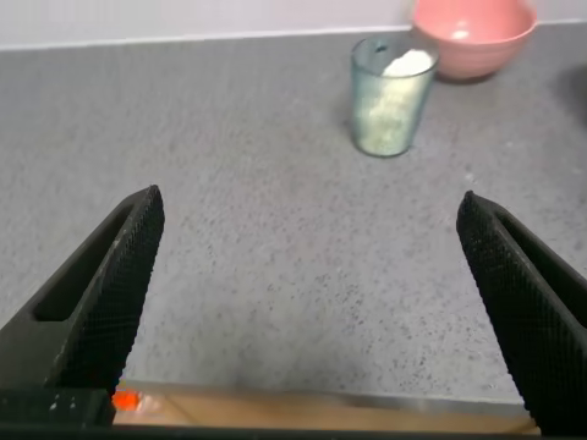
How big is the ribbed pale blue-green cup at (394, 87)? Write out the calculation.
Real size ≈ 12.6 cm
Edge pixels: (394, 37), (394, 155)
Size in pixels = 155 − 37 = 118 px
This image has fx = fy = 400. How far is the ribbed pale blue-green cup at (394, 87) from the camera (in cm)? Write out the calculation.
Depth = focal length × real size ÷ size in pixels = 400 × 12.6 ÷ 118 = 42.7 cm
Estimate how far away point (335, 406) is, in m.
0.299
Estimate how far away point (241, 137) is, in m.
0.501
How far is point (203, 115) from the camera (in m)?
0.537
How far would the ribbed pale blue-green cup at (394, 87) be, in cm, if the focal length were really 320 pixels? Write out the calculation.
Depth = focal length × real size ÷ size in pixels = 320 × 12.6 ÷ 118 = 34.2 cm
